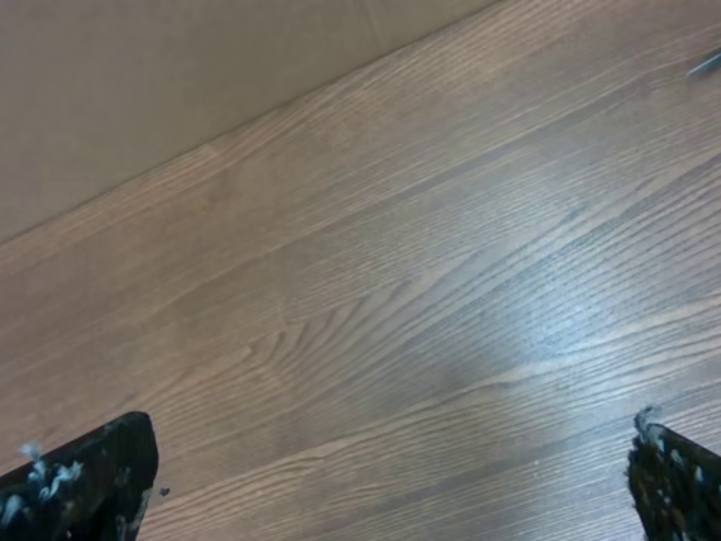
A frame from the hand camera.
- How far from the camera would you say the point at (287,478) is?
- 49.6 centimeters
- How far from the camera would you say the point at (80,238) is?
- 64.0 centimeters
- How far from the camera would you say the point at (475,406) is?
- 45.5 centimeters
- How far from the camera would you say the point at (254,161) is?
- 58.5 centimeters
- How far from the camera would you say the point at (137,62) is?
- 48.0 centimeters
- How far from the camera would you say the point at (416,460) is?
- 46.1 centimeters
